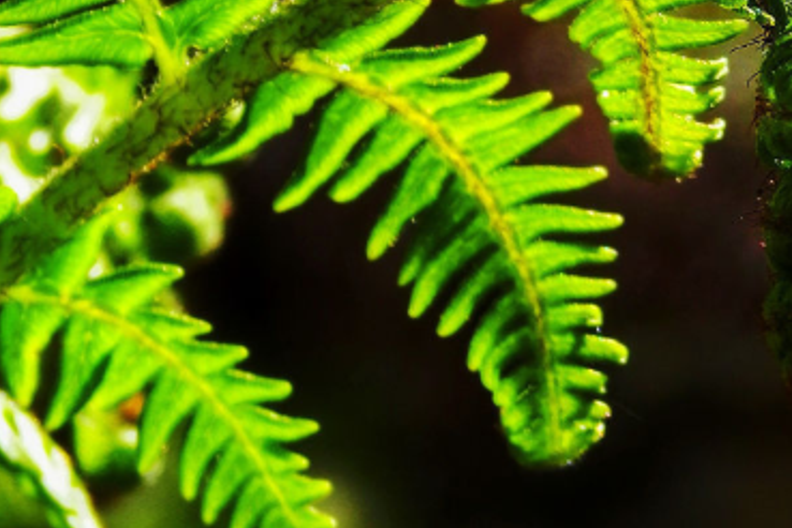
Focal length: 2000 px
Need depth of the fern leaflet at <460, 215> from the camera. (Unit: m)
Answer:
Roughly 0.122 meters.
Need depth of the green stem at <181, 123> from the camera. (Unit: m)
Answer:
Roughly 0.120 meters.
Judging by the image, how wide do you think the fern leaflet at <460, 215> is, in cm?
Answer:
I'd say 1.5 centimeters.
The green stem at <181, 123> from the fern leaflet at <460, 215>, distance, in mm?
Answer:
18 millimeters or so.
